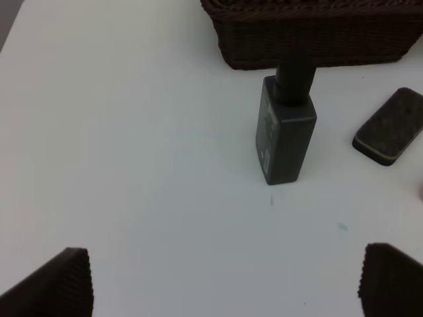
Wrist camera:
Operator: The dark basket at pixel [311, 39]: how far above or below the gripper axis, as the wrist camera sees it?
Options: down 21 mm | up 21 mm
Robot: up 21 mm
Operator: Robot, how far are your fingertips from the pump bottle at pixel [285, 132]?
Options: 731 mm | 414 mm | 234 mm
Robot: 234 mm
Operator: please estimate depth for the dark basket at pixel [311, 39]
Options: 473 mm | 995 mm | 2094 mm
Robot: 473 mm
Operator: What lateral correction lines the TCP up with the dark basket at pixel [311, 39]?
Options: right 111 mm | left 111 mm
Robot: right 111 mm
